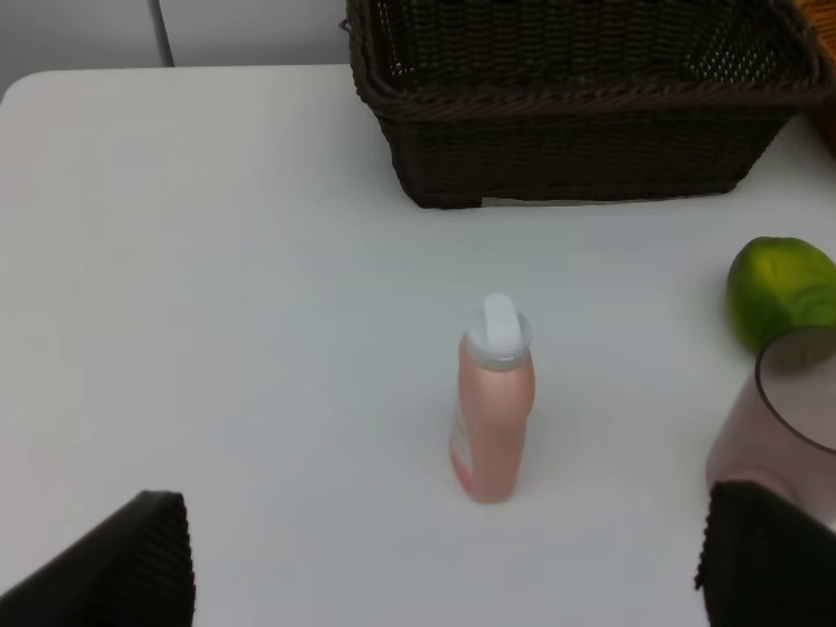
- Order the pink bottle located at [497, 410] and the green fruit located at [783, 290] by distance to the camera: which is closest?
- the pink bottle
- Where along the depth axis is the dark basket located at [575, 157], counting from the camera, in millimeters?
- 497 mm
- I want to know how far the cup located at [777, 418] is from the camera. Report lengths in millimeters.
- 329 mm
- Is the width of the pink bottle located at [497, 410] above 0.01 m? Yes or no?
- yes
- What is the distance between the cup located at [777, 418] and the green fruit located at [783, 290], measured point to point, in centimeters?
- 13 cm
